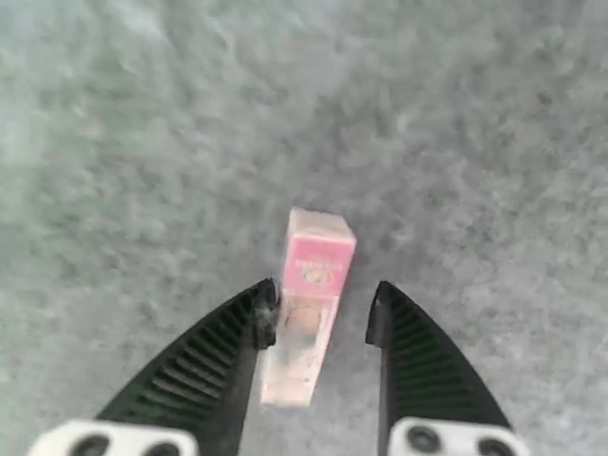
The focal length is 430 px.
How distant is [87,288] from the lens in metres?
0.131

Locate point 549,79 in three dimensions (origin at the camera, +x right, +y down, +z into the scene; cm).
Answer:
(5.8, -3.6, 10.5)

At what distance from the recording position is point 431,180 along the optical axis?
11.5cm

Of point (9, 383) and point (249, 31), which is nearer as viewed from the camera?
point (249, 31)

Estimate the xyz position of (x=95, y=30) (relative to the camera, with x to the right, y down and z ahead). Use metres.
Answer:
(-0.052, -0.047, 0.102)

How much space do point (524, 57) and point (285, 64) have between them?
0.057 meters

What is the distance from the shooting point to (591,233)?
0.121 m

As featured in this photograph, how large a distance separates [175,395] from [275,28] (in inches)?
3.30

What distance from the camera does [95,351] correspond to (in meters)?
0.141

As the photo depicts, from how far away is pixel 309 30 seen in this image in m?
0.101

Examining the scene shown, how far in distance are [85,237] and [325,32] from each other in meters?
0.087

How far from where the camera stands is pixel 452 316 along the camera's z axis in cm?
13.3

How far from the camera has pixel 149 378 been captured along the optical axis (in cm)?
8.8

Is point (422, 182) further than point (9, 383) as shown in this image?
No

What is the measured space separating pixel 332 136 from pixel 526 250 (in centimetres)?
6.5

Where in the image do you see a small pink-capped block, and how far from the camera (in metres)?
(318, 251), 0.102 metres

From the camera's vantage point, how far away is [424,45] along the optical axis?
0.335 ft

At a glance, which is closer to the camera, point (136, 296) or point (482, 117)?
point (482, 117)
